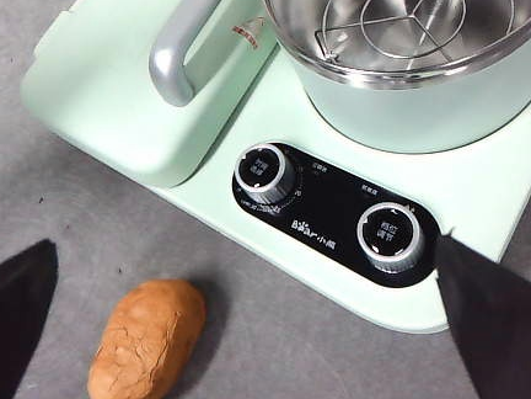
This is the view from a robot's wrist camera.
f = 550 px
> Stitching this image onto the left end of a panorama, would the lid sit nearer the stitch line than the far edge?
Yes
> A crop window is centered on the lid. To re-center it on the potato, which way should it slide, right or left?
Left
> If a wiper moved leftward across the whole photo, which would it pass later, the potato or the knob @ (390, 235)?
The potato
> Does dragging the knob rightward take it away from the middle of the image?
Yes
